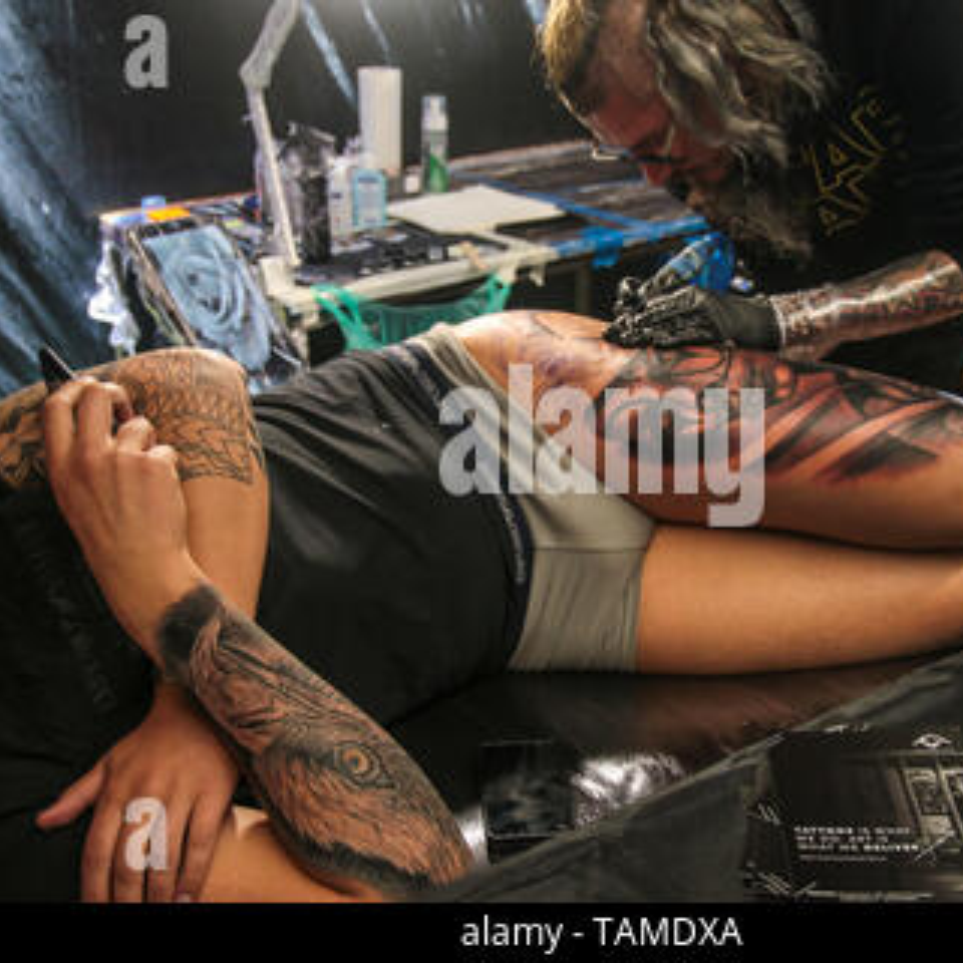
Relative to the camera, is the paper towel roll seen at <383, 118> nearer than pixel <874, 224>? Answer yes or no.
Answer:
no
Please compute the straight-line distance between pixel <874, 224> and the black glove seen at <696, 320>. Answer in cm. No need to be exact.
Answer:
My estimate is 37 centimeters.
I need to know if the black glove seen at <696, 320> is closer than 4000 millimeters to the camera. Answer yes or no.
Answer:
yes
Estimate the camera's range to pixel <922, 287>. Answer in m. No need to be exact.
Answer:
The depth is 2.25 meters.
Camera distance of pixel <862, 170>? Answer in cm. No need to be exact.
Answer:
The camera is 225 centimeters from pixel <862, 170>.
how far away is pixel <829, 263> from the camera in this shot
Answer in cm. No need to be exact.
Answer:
I'd say 237 centimeters.
